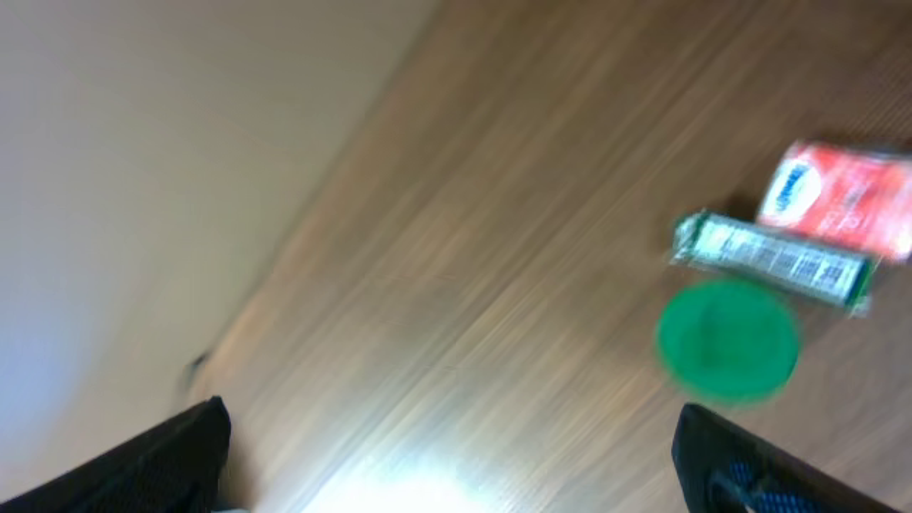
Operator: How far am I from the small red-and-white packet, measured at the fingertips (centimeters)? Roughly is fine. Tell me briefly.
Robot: The gap is 30 centimeters.
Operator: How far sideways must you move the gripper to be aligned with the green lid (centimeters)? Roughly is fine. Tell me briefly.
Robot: Roughly 18 centimeters to the right.
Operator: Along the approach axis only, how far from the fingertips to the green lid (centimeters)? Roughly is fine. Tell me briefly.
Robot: Close to 17 centimeters.
